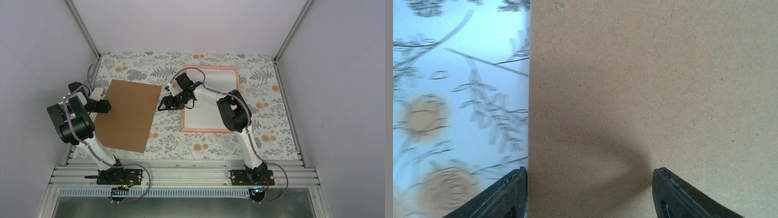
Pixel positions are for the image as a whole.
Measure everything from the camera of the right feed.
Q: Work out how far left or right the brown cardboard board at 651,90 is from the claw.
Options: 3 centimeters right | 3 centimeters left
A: 3 centimeters right
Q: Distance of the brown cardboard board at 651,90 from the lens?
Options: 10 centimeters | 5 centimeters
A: 10 centimeters
